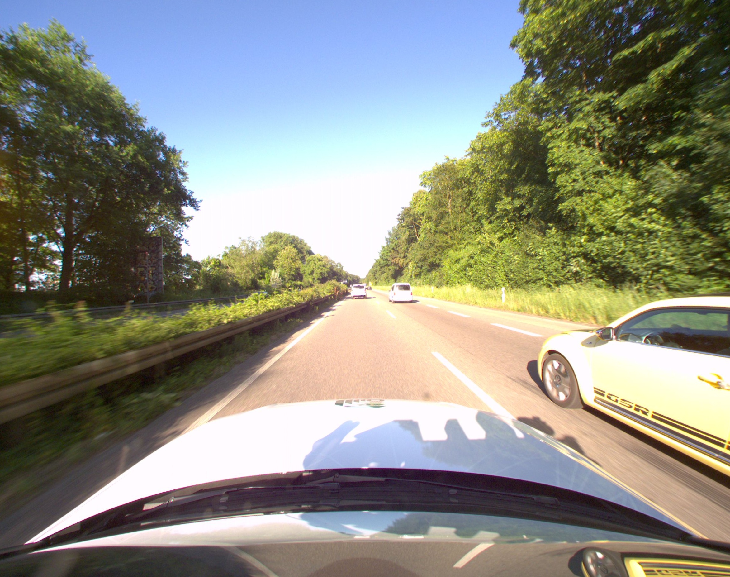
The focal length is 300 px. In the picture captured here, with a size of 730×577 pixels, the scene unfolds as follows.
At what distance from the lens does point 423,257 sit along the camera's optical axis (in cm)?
5297

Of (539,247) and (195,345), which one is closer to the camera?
(195,345)

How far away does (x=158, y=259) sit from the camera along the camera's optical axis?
26.7 metres

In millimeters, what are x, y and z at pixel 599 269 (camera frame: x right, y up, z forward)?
(11301, 888, 15005)

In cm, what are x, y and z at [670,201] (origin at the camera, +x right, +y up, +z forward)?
(1101, 311, 1123)

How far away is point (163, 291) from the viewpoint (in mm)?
26213

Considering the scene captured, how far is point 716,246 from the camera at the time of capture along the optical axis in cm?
987

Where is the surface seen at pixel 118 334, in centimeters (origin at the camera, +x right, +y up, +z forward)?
(-321, -59, 384)

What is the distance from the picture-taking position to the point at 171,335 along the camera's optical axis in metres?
4.43

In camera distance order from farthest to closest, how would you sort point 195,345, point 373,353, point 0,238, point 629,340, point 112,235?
point 112,235 → point 0,238 → point 373,353 → point 195,345 → point 629,340

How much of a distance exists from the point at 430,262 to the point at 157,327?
43844 mm

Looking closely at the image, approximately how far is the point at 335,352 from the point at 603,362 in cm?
497

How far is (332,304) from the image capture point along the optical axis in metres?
25.2

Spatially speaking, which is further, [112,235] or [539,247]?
[112,235]

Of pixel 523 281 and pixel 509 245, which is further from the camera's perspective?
pixel 509 245

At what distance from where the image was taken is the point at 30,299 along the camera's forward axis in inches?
719

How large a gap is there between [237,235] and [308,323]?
53.2 m

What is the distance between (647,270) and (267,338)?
14238mm

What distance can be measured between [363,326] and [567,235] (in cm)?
1530

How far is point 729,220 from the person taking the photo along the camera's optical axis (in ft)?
30.0

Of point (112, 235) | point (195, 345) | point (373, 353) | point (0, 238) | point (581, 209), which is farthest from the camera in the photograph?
point (112, 235)

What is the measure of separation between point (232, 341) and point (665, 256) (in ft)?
48.2

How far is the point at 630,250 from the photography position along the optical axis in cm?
1277
